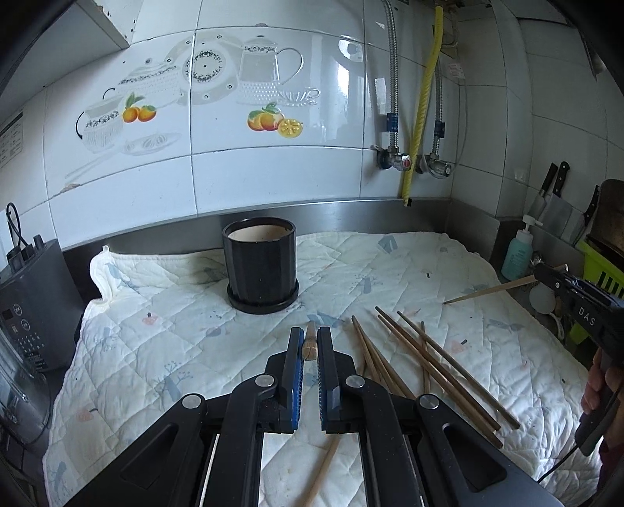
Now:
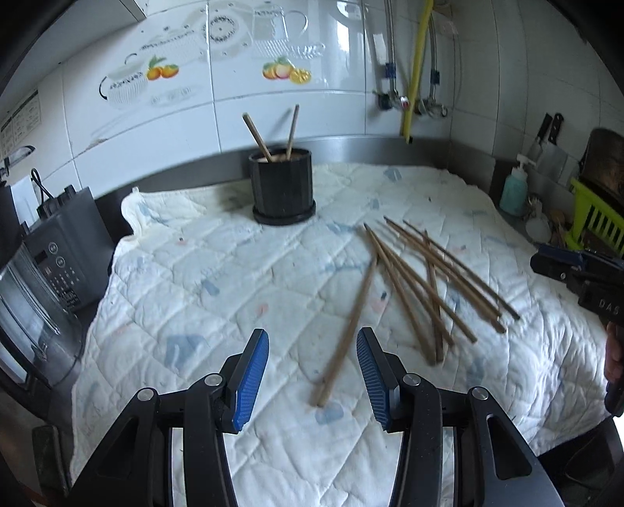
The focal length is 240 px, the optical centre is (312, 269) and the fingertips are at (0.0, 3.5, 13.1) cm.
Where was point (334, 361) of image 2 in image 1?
[303, 498]
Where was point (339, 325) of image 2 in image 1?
[312, 457]
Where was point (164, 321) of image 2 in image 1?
[125, 420]
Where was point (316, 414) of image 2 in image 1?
out of view
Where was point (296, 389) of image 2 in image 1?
out of view
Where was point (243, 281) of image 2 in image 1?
[208, 388]
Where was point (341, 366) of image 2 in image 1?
[311, 503]
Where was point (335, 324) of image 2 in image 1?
[308, 455]
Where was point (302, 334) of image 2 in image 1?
[270, 464]
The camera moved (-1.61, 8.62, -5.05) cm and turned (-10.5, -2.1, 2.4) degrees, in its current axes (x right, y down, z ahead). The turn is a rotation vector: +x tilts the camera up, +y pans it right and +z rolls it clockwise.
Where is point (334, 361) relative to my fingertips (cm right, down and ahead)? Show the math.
Match in image 1: (303, 498)
Lens distortion: too large to triangulate
Depth ~ 23.1 cm
Right of the camera ~ 2.2 cm
Down from the camera ~ 9.3 cm
Offset = (right, down, depth) - fingertips = (2.2, 9.3, 23.1) - (0.0, 3.5, 13.1) = (2.2, 5.8, 10.0) cm
Between the fingers? no
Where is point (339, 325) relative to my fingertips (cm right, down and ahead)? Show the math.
Match in image 1: (312, 457)
Lens distortion: too large to triangulate
Depth ~ 26.7 cm
Right of the camera = (x - centre x) * depth / focal length = (339 - 312) * 26.7 / 240 = 3.0 cm
Down from the camera = (y - centre y) * depth / focal length = (325 - 269) * 26.7 / 240 = 6.2 cm
Offset = (right, down, depth) - fingertips = (3.0, 6.2, 26.7) - (0.0, 3.5, 13.1) = (3.0, 2.7, 13.6) cm
Between the fingers? no
